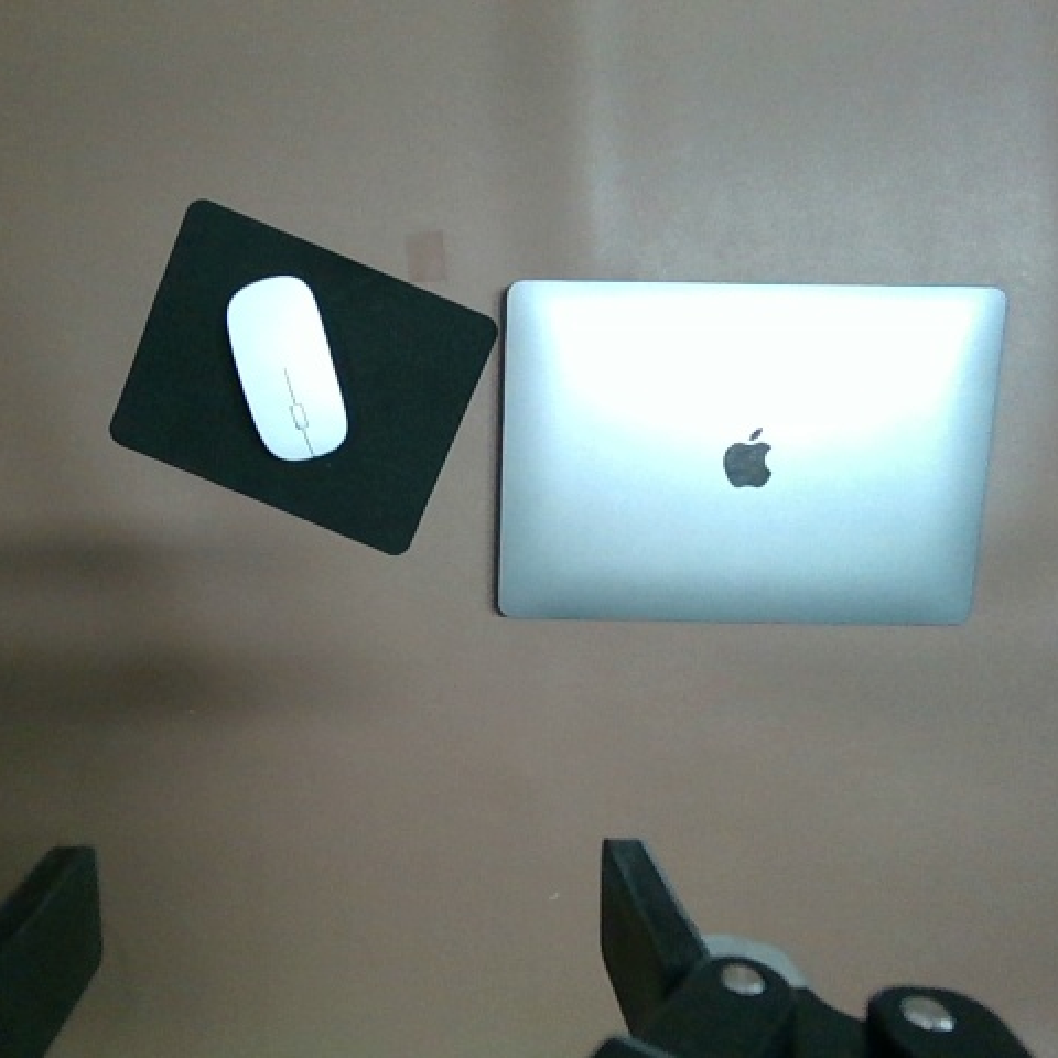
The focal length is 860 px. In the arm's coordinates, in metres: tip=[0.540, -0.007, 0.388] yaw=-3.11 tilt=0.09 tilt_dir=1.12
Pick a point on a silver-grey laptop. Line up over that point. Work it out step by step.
Silver-grey laptop: at (732, 452)
Spot straight below the gripper: (418, 530)
Offset right in the picture: about 0.197 m
Offset up in the picture: about 0.047 m
Picture right, in the arm's axes = (cos(yaw), sin(yaw)) = (cos(-3.11), sin(-3.11)) = (-1.000, -0.032)
Picture up, in the arm's axes = (-sin(yaw), cos(yaw)) = (0.032, -1.000)
Move = offset right * picture right + offset up * picture up = 0.197 * (-1.000, -0.032) + 0.047 * (0.032, -1.000) = (-0.195, -0.053) m
Target = tip + move = (0.540, -0.007) + (-0.195, -0.053) = (0.345, -0.060) m
Length of the move = sqrt((-0.195)^2 + (-0.053)^2) = 0.202 m
Lined up before moving (within 0.02 m)? 0.202 >= 0.02, so no
